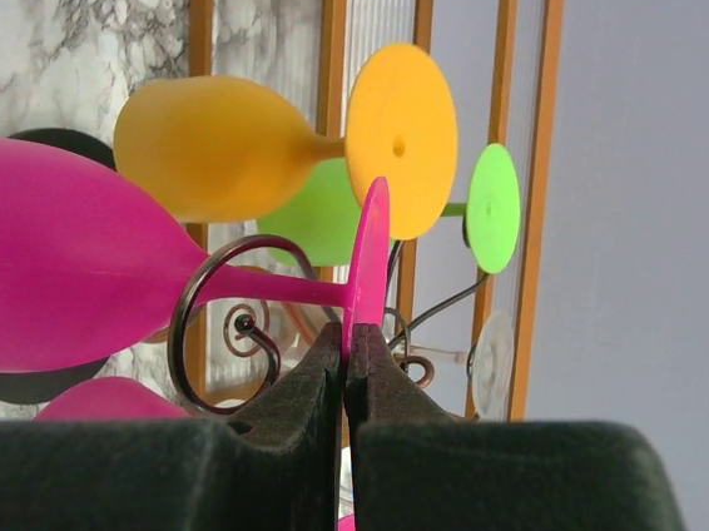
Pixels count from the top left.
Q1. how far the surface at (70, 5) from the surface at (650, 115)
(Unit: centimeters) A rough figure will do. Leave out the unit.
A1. 57

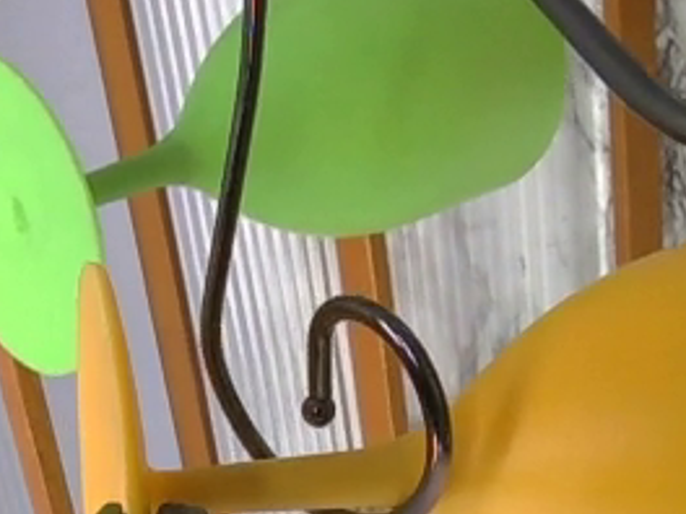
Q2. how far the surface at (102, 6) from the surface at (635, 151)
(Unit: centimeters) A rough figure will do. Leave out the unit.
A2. 24

